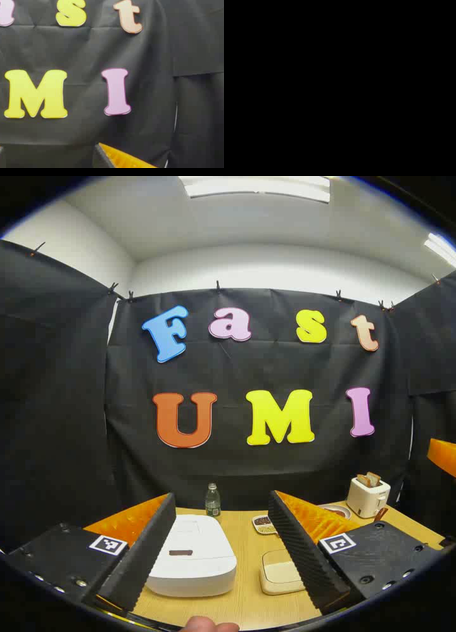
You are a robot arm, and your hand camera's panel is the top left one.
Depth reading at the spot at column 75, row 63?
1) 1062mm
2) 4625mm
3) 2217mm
1) 1062mm
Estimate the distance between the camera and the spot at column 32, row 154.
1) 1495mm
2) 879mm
2) 879mm
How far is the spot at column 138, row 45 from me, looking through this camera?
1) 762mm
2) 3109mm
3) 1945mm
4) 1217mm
4) 1217mm
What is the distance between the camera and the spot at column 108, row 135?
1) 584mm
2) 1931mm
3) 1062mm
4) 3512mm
3) 1062mm
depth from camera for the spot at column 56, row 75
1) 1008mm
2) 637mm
1) 1008mm
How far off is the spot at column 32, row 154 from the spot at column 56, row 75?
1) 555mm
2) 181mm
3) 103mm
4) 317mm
1) 555mm
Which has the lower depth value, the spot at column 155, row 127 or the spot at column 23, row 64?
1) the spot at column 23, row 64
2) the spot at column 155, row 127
1) the spot at column 23, row 64
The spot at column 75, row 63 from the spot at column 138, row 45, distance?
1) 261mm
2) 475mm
2) 475mm
